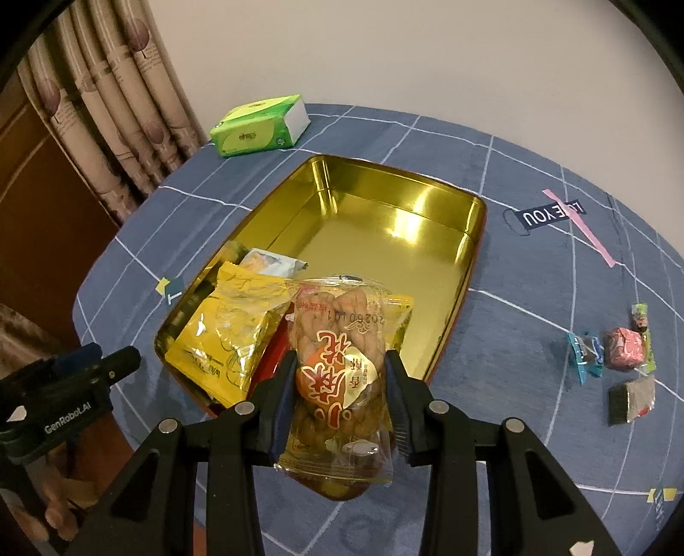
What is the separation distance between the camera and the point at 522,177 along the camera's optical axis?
0.261 m

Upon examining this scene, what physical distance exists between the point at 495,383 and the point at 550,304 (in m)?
0.095

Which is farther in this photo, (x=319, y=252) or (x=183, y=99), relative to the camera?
(x=183, y=99)

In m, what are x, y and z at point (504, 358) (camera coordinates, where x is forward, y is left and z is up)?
(0.168, -0.124, -0.052)

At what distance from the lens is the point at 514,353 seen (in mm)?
168

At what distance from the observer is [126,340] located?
0.717 feet

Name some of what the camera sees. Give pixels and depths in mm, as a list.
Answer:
- green tissue pack (258, 126): 313 mm
- yellow foil pouch (227, 338): 154 mm

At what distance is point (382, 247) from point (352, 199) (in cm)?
7.1

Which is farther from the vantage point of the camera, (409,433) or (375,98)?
(375,98)

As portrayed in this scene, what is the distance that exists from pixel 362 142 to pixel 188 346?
1.078 feet

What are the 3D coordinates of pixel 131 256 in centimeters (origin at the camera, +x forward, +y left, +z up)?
(28.8, 30.2, 4.9)

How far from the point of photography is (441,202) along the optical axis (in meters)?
0.214

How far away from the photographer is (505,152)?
11.40 inches

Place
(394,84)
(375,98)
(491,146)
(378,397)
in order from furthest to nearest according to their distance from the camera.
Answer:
(375,98) → (394,84) → (491,146) → (378,397)

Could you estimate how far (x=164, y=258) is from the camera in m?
0.270

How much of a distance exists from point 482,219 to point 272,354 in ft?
0.596

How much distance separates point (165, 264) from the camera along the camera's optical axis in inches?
10.41

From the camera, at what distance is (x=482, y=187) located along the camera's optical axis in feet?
0.842
